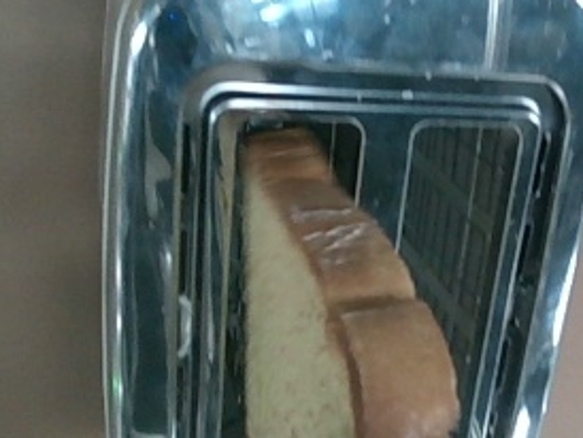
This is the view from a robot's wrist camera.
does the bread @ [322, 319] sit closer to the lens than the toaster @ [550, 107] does Yes
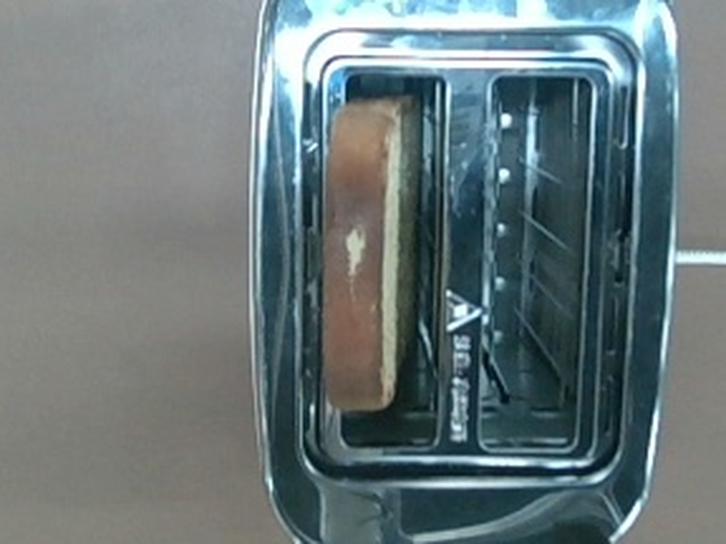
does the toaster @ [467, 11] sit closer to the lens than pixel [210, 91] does Yes
